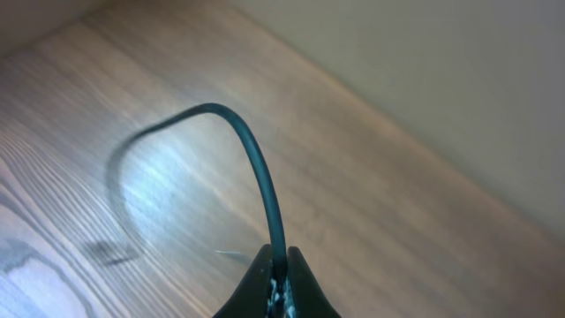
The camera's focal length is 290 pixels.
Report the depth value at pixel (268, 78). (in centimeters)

63.3 cm

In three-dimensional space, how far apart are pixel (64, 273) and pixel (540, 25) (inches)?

29.7 in

